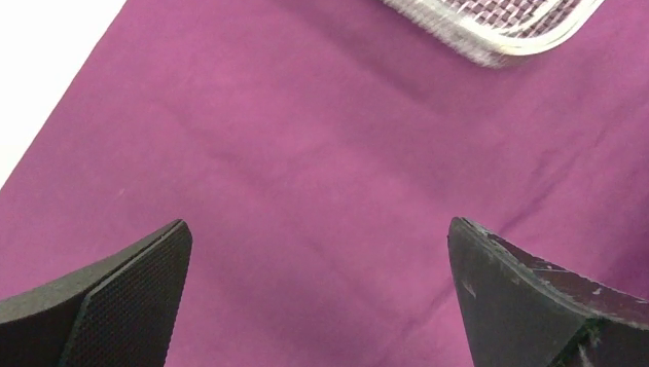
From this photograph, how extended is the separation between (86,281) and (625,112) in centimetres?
25.3

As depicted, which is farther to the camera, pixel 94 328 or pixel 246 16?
pixel 246 16

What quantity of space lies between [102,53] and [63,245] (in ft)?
0.496

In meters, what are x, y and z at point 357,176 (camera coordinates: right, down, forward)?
(0.020, -0.005, 0.272)

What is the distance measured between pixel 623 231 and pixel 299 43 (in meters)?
0.211

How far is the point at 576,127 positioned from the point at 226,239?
0.721ft

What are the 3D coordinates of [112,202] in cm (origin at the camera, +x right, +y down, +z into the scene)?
(-15.8, 1.4, 32.8)

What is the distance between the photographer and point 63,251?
1.127ft

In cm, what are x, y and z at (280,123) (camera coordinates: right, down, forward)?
(-2.9, -3.9, 28.6)

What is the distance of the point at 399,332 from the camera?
0.265 metres

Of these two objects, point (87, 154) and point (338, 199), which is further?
point (87, 154)

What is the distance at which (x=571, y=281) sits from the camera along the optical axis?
0.092m

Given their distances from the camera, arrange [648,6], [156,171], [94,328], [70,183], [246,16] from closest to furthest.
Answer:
[94,328] < [648,6] < [246,16] < [156,171] < [70,183]

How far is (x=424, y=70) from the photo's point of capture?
0.258m

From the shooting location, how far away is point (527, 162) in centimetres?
24.3

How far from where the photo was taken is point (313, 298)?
0.923 ft

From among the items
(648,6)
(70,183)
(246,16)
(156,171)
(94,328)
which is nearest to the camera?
(94,328)

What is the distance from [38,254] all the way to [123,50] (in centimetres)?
17.7

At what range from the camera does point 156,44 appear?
1.029ft

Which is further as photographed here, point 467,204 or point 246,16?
point 246,16

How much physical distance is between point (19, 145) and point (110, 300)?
1.122 ft

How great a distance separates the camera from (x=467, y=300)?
0.129 m

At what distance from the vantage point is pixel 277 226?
0.288 metres
